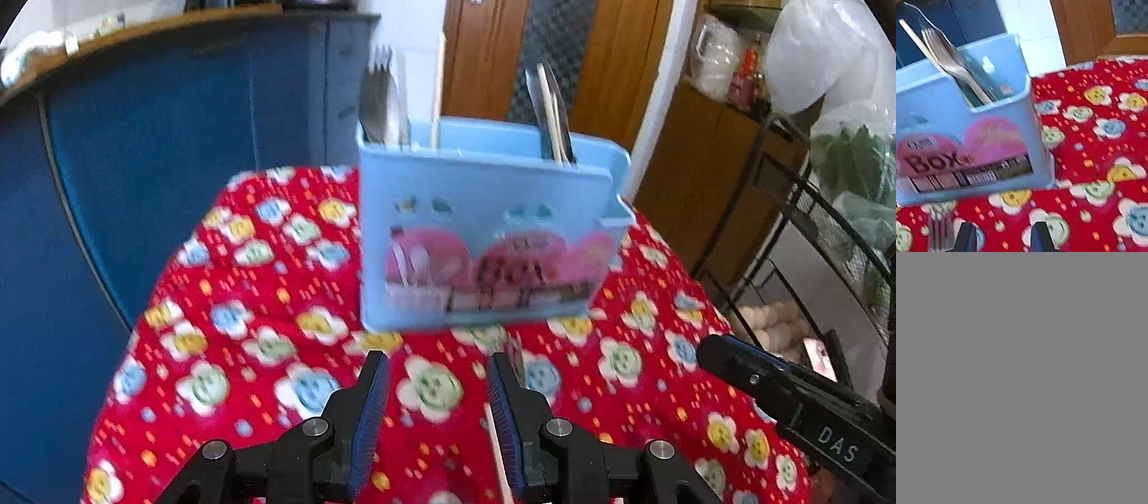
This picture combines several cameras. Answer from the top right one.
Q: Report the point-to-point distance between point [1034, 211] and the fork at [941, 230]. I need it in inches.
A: 3.5 in
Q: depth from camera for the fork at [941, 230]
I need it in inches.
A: 8.9 in
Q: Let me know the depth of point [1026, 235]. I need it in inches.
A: 8.1 in
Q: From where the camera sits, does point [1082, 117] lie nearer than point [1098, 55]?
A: yes
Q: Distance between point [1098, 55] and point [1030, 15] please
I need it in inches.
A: 16.4 in
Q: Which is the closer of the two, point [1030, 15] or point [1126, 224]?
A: point [1126, 224]
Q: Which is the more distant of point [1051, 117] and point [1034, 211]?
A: point [1051, 117]
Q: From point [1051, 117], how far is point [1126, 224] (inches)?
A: 7.8 in
